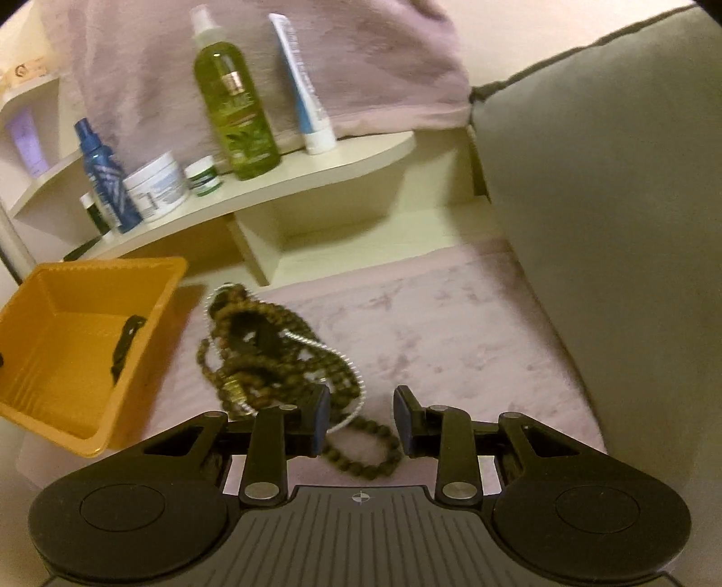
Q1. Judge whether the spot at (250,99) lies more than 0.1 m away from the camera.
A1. yes

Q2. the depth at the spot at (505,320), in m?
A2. 0.215

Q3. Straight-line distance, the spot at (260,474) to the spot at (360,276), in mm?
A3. 243

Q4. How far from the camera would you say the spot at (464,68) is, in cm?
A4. 24.2

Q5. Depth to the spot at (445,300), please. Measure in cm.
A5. 24.5

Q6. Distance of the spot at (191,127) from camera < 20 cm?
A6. no

